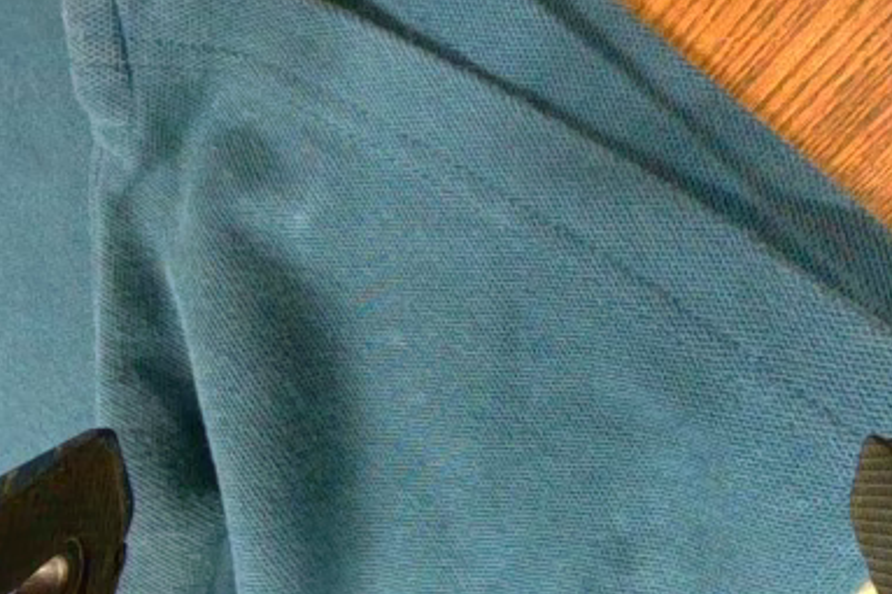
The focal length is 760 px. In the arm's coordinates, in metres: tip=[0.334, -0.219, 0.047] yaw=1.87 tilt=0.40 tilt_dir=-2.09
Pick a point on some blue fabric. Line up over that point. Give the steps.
Blue fabric: pixel (492, 334)
Where the gripper would land: (588, 333)
Error right in the image ≈ -0.019 m
Error up in the image ≈ -0.003 m
Image right, in the arm's axes = (cos(yaw), sin(yaw)) = (cos(1.87), sin(1.87)) = (-0.295, 0.956)
Image up, in the arm's axes = (-sin(yaw), cos(yaw)) = (-0.956, -0.295)
Move = error right * image right + error up * image up = -0.019 * (-0.295, 0.956) + (-0.003) * (-0.956, -0.295) = (0.008, -0.017) m
New position = tip + move = (0.334, -0.219) + (0.008, -0.017) = (0.342, -0.236) m
Distance to move = sqrt(0.008^2 + (-0.017)^2) = 0.019 m
Lined up to begin with (within 0.02 m)? 0.019 < 0.02, so yes
